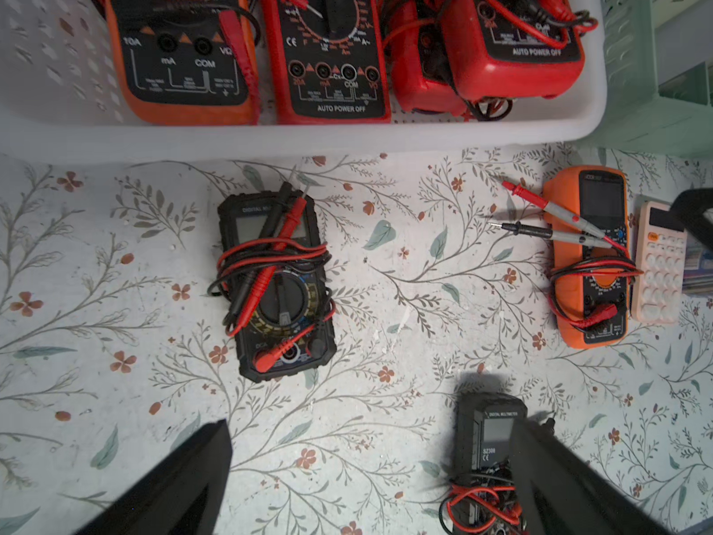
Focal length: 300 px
Query: From the camera, how far is point (645, 500)? Roughly is fine.
Result: 36 cm
Query: At what distance from the camera does the floral tabletop @ (78, 278) appear? Roughly is fine.
Result: 20 cm
Query: Estimate the distance from the camera to the basket @ (263, 140). Roughly is fine.
Result: 14 cm
Query: If you stretched a string from the multimeters @ (330, 70) straight to the basket @ (263, 140), how long would it be? Roughly is fine.
Result: 12 cm
Query: Can you tell how far the multimeters @ (330, 70) is from the camera? Roughly is fine.
Result: 22 cm
